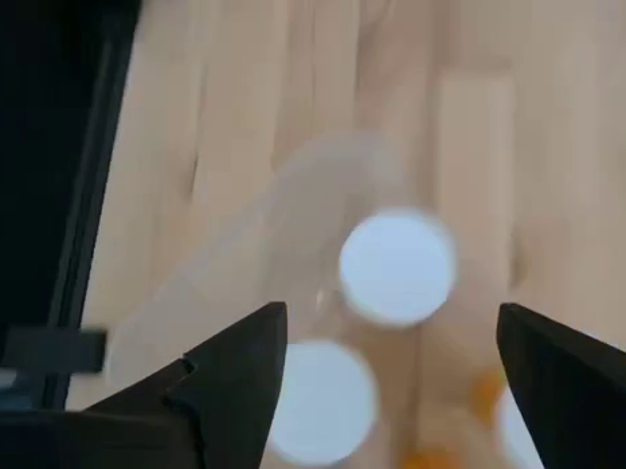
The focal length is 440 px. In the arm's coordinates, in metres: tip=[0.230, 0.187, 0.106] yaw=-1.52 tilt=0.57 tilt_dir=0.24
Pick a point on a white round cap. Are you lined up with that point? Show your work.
White round cap: pixel (396, 257)
Going straight down, the gripper lands at: (403, 324)
Gap right in the image ≈ -0.003 m
Gap up in the image ≈ 0.025 m
Image right, in the arm's axes = (cos(yaw), sin(yaw)) = (cos(-1.52), sin(-1.52)) = (0.051, -0.999)
Image up, in the arm's axes = (-sin(yaw), cos(yaw)) = (0.999, 0.051)
Move = gap right × image right + gap up × image up = -0.003 × (0.051, -0.999) + 0.025 × (0.999, 0.051) = (0.025, 0.004) m
Target = tip + move = (0.230, 0.187) + (0.025, 0.004) = (0.255, 0.191) m
Distance to move = √(0.025² + 0.004²) = 0.025 m
Lined up (within 0.02 m)? 0.025 ≥ 0.02, so no
